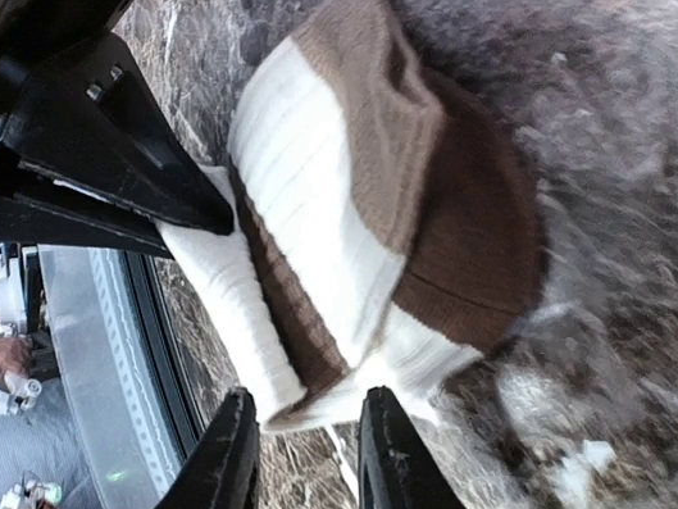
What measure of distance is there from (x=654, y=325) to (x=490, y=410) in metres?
0.041

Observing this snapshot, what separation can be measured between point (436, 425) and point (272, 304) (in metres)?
0.058

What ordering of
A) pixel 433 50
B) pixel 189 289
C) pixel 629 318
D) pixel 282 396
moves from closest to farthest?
pixel 629 318 < pixel 433 50 < pixel 282 396 < pixel 189 289

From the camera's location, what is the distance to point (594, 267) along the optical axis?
7.3 cm

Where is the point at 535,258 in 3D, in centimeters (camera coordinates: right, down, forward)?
(3.9, 0.1, 8.1)

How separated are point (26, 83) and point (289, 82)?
0.230 ft

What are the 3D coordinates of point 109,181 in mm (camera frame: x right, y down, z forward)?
(-58, -19, 100)

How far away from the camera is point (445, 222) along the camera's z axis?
89 millimetres

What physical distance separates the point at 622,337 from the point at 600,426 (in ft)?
0.061

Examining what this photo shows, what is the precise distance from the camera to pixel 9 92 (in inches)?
2.85

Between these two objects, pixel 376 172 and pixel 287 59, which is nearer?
pixel 376 172

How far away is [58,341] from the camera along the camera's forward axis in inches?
20.99

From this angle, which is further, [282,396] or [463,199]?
[282,396]

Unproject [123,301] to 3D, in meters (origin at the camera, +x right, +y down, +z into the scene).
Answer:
(-0.138, 0.031, 0.259)

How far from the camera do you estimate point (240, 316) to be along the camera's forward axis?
0.400 feet

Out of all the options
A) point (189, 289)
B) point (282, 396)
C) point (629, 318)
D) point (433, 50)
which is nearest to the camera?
point (629, 318)

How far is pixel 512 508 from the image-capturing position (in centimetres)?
8.7

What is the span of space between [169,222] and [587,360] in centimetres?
11.3

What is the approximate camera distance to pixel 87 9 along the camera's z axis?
0.098 meters

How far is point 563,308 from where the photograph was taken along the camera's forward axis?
0.254 feet

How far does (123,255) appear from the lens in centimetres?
25.9

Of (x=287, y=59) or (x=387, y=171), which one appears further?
(x=287, y=59)
